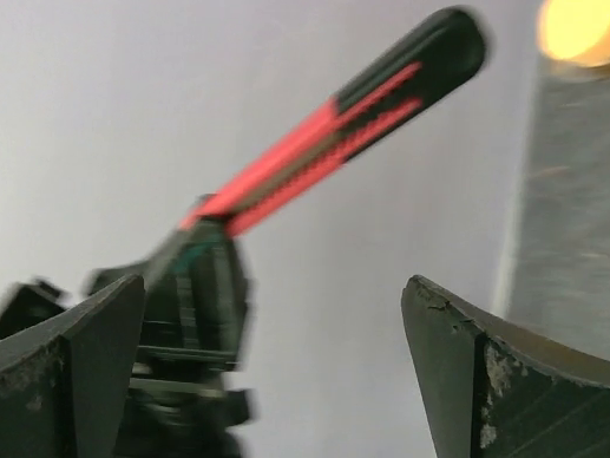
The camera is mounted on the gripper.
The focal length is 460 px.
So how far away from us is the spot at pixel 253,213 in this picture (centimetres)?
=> about 21.5 cm
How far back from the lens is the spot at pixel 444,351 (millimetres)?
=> about 117 mm
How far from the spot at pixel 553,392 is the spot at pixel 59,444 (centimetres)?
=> about 9.1 cm
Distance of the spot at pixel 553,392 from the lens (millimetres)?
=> about 72 mm
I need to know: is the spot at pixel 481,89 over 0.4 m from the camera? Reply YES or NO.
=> YES
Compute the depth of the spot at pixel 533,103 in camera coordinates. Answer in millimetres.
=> about 657 mm
